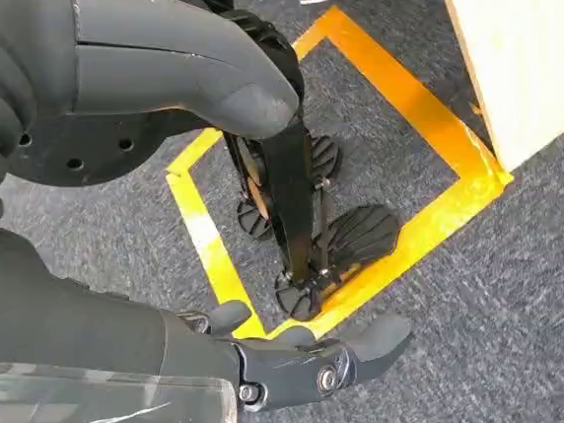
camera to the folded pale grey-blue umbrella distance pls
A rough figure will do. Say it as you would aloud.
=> Not visible.
Is a pale wood panel in the frame? Answer yes or no.
=> Yes.
Let me know whether point (473, 114) is farther from the camera than 64 inches. Answer yes or no.
=> No.
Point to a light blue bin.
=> Not in the image.
